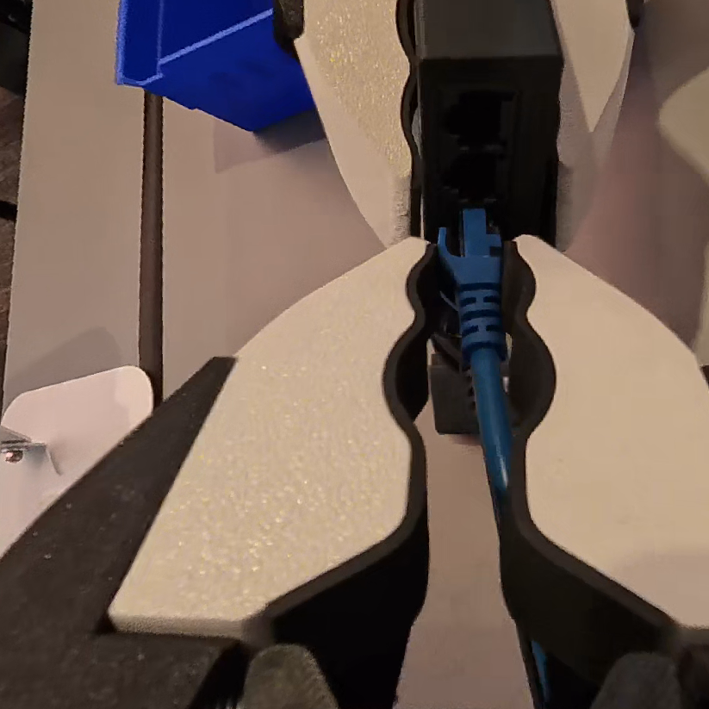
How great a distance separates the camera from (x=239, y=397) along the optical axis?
9.3 centimetres

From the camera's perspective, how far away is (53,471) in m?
0.56

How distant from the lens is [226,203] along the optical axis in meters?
0.52

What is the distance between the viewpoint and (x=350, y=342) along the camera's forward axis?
100 mm

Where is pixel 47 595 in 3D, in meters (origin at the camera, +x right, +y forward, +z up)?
(-0.027, 0.073, -0.022)

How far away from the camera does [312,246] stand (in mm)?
463

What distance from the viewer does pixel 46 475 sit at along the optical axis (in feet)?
1.85

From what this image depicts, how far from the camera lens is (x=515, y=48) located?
0.357ft

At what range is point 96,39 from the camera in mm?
651

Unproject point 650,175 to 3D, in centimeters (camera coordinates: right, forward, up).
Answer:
(15.8, 33.5, 9.6)

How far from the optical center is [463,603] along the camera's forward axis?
36.6cm
